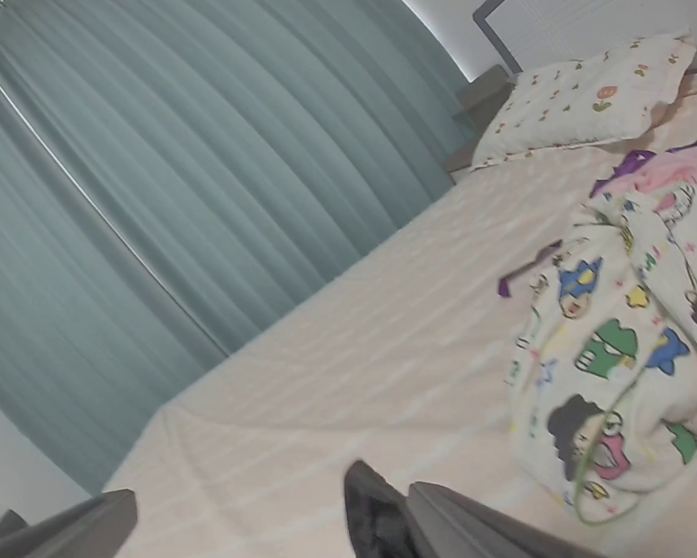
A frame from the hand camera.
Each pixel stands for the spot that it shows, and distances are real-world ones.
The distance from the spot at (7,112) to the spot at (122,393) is 171.7 centimetres.
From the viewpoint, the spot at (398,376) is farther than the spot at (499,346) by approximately 6.8 centimetres.
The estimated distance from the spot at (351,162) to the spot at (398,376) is 115.1 centimetres.
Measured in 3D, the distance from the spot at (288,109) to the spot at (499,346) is 129.4 centimetres.
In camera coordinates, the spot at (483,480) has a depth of 22.1 centimetres.
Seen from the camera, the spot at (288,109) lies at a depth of 128.6 centimetres.
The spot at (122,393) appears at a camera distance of 136.3 centimetres.
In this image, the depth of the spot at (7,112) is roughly 95.8 centimetres.
